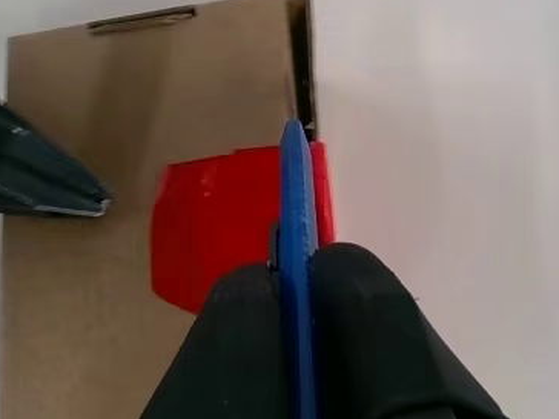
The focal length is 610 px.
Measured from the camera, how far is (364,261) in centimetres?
8.1

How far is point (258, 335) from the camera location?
0.067m

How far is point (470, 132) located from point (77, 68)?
0.467 ft

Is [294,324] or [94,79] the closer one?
[294,324]

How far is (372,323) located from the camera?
67 millimetres

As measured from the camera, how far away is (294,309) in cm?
7.8

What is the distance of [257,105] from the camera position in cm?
16.1

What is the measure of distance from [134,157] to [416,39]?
0.134 m

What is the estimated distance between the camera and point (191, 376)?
63mm

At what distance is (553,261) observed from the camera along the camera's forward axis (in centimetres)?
21.4

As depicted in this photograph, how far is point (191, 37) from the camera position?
0.559 ft

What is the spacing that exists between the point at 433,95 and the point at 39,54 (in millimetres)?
143

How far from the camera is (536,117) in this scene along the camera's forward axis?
0.744 feet

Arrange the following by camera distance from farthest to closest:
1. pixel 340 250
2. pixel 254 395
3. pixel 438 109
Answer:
pixel 438 109
pixel 340 250
pixel 254 395

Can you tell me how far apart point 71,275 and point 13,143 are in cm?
3.6

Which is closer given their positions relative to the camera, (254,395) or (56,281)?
(254,395)

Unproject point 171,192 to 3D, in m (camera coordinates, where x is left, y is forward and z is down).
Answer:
(0.029, 0.157, -0.004)

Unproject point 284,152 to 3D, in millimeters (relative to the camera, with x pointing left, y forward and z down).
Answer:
(-1, 112, -11)

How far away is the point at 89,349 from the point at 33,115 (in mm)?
71

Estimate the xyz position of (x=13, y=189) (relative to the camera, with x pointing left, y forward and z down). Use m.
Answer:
(0.066, 0.148, -0.005)

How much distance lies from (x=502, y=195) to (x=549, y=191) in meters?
0.016

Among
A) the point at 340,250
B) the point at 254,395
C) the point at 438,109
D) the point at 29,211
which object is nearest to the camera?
the point at 254,395
